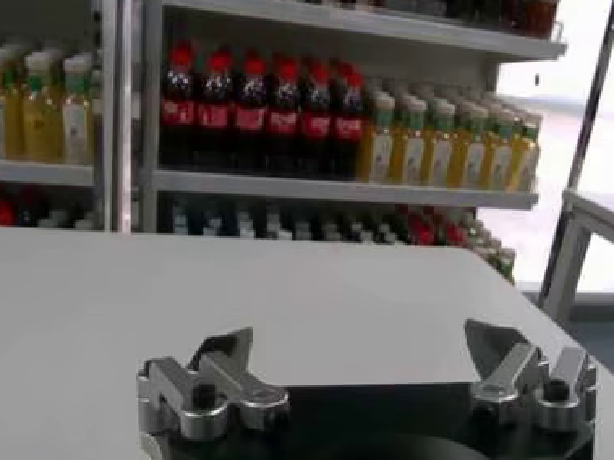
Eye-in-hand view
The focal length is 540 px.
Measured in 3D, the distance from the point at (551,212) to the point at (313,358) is 172.9 cm.
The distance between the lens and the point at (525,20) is 116.3 cm.
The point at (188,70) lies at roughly 107.1 cm from the camera.
